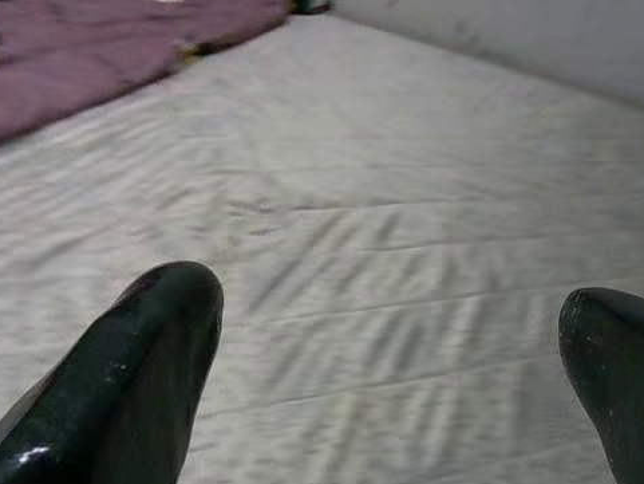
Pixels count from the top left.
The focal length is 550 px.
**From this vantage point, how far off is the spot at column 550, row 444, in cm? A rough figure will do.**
Close to 47 centimetres.

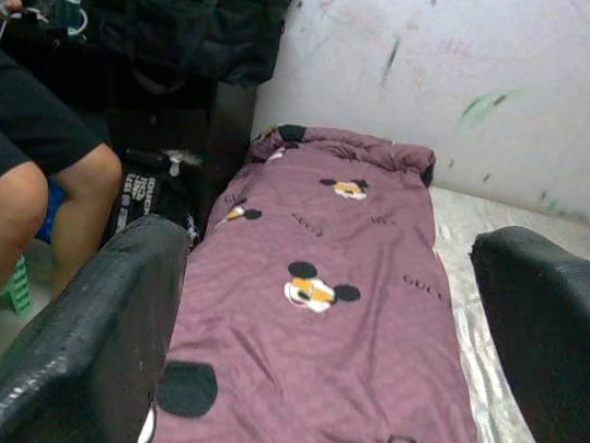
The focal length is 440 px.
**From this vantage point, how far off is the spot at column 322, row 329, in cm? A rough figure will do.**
Close to 67 centimetres.

